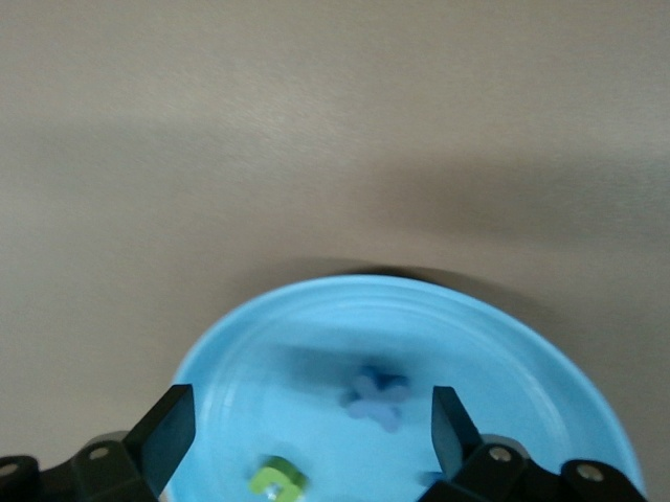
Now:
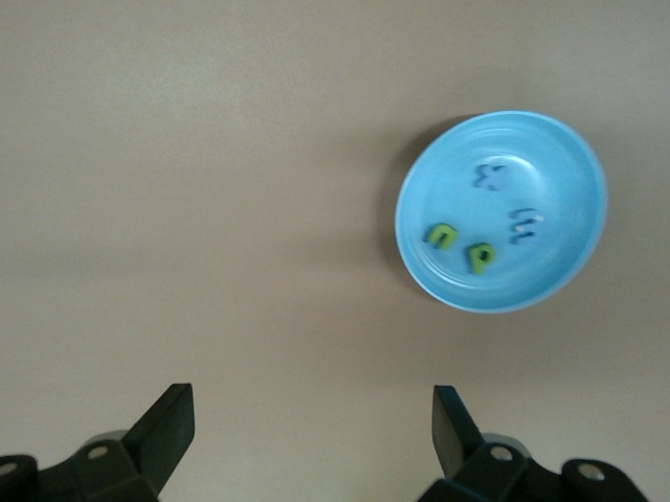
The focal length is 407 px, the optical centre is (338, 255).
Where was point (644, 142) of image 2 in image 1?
out of view
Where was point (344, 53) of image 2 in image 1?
[105, 111]
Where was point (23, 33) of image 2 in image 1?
out of view
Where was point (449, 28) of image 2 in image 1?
[299, 77]
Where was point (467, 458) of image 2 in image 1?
on the gripper
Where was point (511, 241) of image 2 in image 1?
out of view
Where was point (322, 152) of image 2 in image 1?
[77, 281]
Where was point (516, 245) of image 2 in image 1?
out of view
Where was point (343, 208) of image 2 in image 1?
[114, 382]
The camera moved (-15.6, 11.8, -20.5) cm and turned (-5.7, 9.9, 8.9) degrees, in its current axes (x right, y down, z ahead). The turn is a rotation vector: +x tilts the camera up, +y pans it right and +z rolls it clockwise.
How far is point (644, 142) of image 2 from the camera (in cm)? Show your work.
Match in image 1: out of view, so can't triangulate
Estimated depth ≈ 39.2 cm
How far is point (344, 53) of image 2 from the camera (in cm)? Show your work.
Match in image 1: (105, 111)
Lens distortion: small
With the camera's turn undone = (105, 111) rotated by (5.7, -9.9, -8.9) degrees = (-40, 92)
Shift in x = -40 − 344 = -384 px
Pixels from centre = -40 − 338 = -378 px
Depth = (focal length × move right − pixels from centre × move ahead) / shift = (407 × (-15.6) − (-378) × (-20.5)) / (-384) = (-6349.2 − 7749) / (-384) = -14098.2 / (-384) = 36.7 cm
